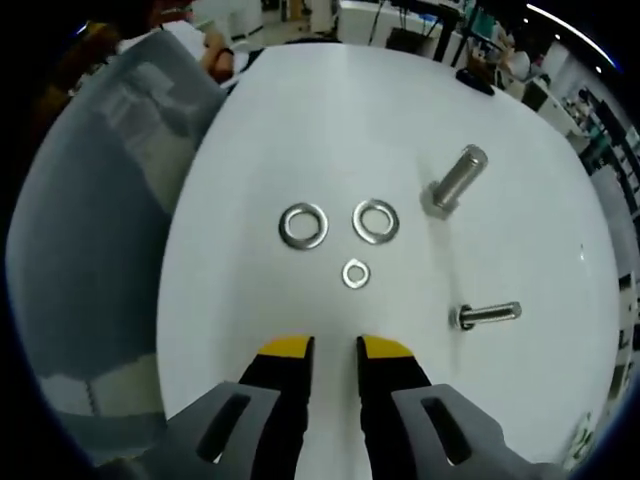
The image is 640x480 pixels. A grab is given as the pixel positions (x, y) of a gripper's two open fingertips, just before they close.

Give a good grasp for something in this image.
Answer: [[428, 151], [483, 212]]

